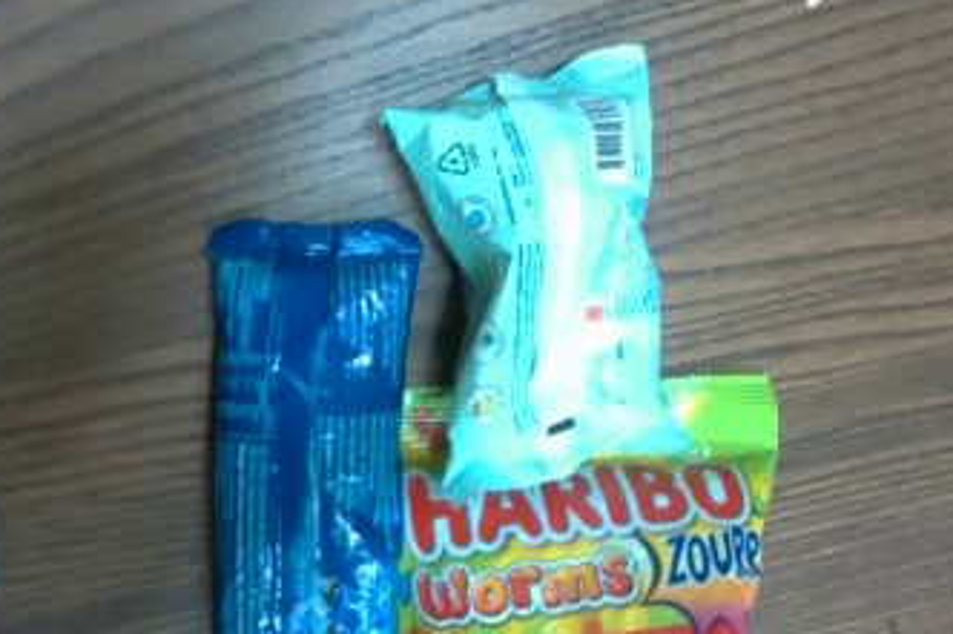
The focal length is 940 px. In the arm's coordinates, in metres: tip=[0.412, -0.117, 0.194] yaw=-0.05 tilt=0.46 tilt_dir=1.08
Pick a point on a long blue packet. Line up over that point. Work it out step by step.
Long blue packet: pixel (314, 279)
Spot straight below the gripper: (340, 299)
Gap right in the image ≈ -0.007 m
Gap up in the image ≈ 0.006 m
Image right, in the arm's axes = (cos(yaw), sin(yaw)) = (cos(-0.05), sin(-0.05)) = (0.999, -0.050)
Image up, in the arm's axes = (-sin(yaw), cos(yaw)) = (0.050, 0.999)
Move = gap right * image right + gap up * image up = -0.007 * (0.999, -0.050) + 0.006 * (0.050, 0.999) = (-0.007, 0.006) m
Goal = tip + move = (0.412, -0.117) + (-0.007, 0.006) = (0.405, -0.111) m
Length of the move = sqrt((-0.007)^2 + 0.006^2) = 0.009 m
Lined up to begin with (within 0.02 m)? 0.009 < 0.02, so yes
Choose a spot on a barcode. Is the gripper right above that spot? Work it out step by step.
Barcode: pixel (609, 110)
Spot straight below the gripper: (340, 299)
Gap right in the image ≈ 0.077 m
Gap up in the image ≈ 0.056 m
Image right, in the arm's axes = (cos(yaw), sin(yaw)) = (cos(-0.05), sin(-0.05)) = (0.999, -0.050)
Image up, in the arm's axes = (-sin(yaw), cos(yaw)) = (0.050, 0.999)
Move = gap right * image right + gap up * image up = 0.077 * (0.999, -0.050) + 0.056 * (0.050, 0.999) = (0.080, 0.052) m
Goal = tip + move = (0.412, -0.117) + (0.080, 0.052) = (0.492, -0.065) m
Length of the move = sqrt(0.080^2 + 0.052^2) = 0.095 m
Lined up (within 0.02 m)? 0.095 >= 0.02, so no
